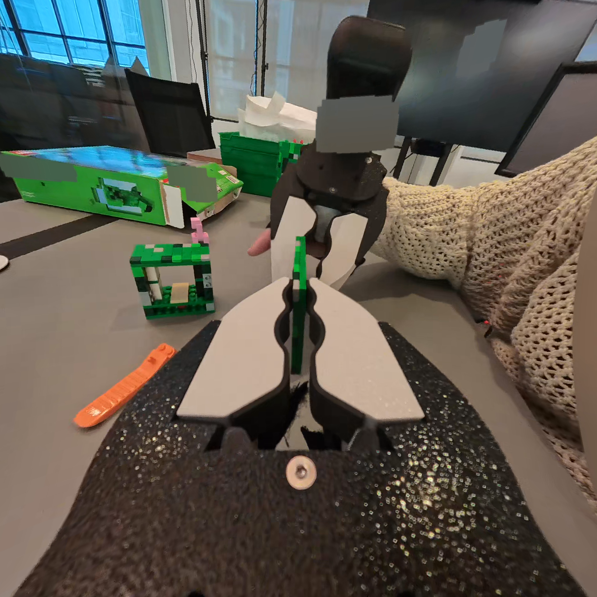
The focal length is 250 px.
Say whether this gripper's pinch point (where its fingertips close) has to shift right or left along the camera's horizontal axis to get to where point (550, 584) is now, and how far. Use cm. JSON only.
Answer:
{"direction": "right", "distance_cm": 4.0}

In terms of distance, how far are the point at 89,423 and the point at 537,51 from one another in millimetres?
3365

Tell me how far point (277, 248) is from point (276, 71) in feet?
14.523

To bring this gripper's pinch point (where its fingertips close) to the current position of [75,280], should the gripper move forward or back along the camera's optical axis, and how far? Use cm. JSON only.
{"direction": "forward", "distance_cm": 13.7}

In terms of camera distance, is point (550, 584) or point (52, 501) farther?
point (52, 501)

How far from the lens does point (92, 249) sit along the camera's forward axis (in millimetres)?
341

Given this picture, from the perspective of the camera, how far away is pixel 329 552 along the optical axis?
0.040 meters

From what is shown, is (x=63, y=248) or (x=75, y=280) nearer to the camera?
(x=75, y=280)

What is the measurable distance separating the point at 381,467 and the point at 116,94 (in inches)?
180.41

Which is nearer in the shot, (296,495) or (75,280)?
(296,495)

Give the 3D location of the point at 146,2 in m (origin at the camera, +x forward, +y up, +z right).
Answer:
(2.954, 3.493, -1.788)

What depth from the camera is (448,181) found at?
11.719 ft

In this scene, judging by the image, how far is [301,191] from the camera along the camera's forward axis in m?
0.205

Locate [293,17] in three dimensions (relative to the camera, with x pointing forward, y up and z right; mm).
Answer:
(3096, 3473, -67)

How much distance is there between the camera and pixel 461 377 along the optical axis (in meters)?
0.238

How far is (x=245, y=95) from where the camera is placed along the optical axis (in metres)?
3.614

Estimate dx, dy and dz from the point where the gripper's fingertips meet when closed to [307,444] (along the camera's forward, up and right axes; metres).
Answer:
(0.025, -0.107, 0.005)

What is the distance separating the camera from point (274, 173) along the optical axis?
0.625 metres

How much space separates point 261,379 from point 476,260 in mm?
347

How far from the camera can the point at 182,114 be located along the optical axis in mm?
1452

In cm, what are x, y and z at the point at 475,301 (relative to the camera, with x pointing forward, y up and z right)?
(33.6, -0.4, 23.8)

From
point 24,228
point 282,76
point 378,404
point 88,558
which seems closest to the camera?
point 88,558

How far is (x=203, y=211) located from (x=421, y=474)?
1.501 ft

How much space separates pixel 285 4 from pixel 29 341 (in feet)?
15.078

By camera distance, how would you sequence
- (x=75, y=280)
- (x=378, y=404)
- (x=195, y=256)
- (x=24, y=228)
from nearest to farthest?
(x=378, y=404) < (x=195, y=256) < (x=75, y=280) < (x=24, y=228)

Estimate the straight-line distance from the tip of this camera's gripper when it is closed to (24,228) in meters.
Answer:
0.467

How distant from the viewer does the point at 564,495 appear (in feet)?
0.541
